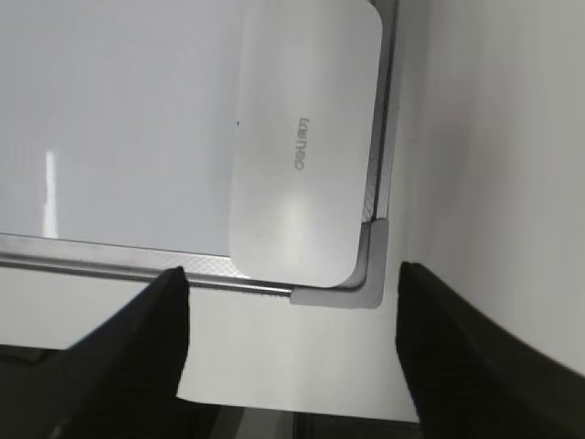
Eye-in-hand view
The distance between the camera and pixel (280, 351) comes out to 25.3 cm.
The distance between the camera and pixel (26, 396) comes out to 6.5 cm.
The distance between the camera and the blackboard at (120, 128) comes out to 24.1 cm.
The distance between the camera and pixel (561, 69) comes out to 22.3 cm.
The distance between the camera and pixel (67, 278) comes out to 25.8 cm.
